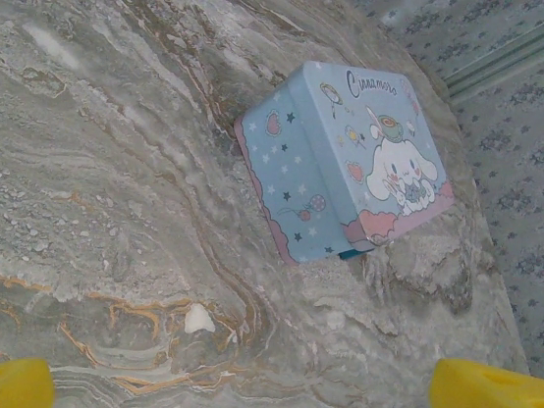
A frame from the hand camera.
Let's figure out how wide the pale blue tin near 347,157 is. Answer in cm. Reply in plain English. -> Looks like 12 cm.
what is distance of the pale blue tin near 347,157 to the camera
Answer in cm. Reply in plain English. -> Looks like 25 cm.
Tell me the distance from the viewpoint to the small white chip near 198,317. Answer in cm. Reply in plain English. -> 23 cm from the camera.
